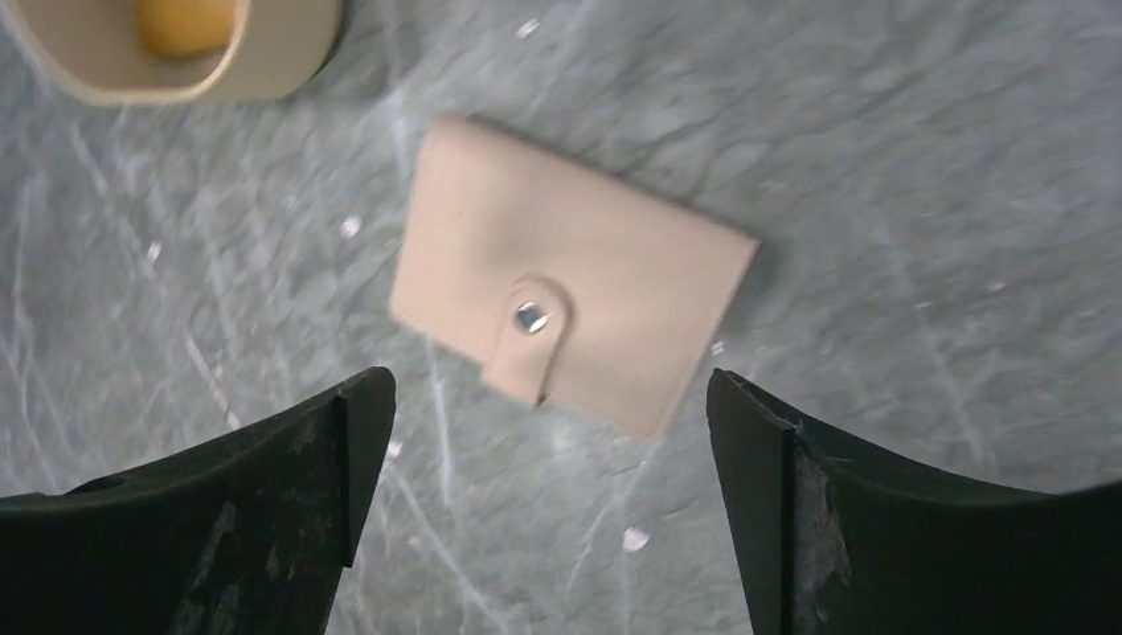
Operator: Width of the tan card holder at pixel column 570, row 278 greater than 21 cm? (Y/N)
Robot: N
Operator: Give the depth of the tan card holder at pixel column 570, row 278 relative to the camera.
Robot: 17.7 cm
